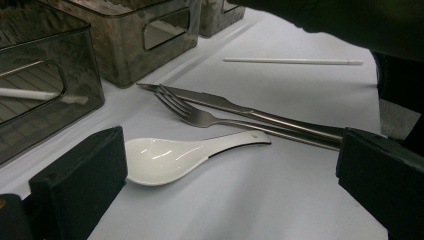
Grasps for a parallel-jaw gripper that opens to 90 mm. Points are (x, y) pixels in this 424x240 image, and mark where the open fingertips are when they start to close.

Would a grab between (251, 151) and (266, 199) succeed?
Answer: No

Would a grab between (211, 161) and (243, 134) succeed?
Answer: No

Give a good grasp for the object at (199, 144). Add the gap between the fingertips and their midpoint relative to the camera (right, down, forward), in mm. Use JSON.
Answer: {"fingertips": [[191, 131], [213, 182]], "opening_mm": 54, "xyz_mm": [-8, 29, 182]}

